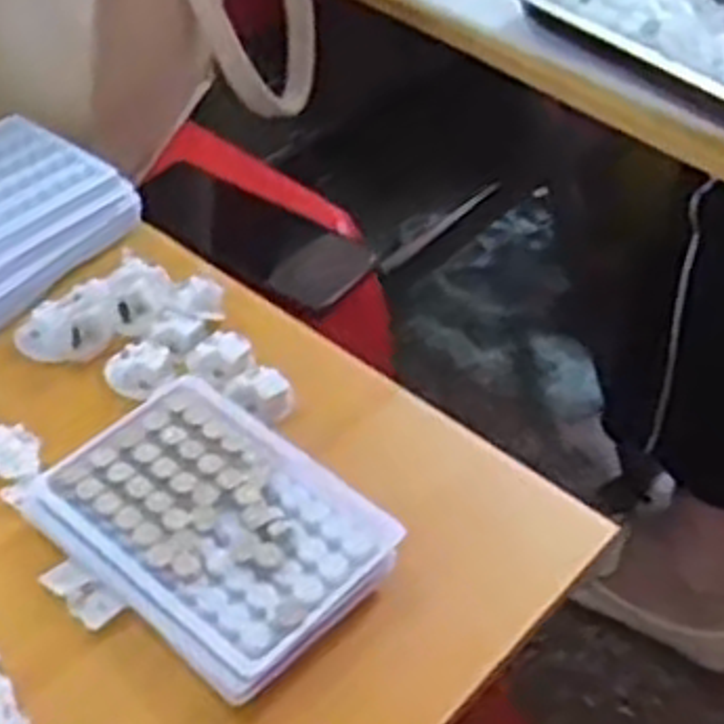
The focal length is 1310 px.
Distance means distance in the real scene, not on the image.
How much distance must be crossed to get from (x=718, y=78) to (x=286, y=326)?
0.392 m

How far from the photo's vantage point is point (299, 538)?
54.4cm

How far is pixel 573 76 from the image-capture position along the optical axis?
3.086 feet

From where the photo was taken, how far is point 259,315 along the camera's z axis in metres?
0.670

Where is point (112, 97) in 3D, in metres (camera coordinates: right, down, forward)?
(-0.147, -0.155, 0.751)

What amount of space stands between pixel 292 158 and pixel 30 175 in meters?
0.858

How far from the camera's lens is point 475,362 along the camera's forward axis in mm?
1422

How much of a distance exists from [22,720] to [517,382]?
1.013 m

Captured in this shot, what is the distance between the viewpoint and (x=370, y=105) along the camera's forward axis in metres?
1.404

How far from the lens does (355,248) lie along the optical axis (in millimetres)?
821

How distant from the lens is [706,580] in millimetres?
1178

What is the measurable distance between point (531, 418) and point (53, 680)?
94.9cm

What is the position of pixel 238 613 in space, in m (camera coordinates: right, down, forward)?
(-0.049, 0.099, 0.517)

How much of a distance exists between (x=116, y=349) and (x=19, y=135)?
145 mm

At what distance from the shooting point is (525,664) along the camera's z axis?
3.664ft

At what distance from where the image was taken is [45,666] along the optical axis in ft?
1.683

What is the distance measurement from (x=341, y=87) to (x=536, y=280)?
0.327m

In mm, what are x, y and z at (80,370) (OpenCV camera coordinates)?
(-135, 4, 618)
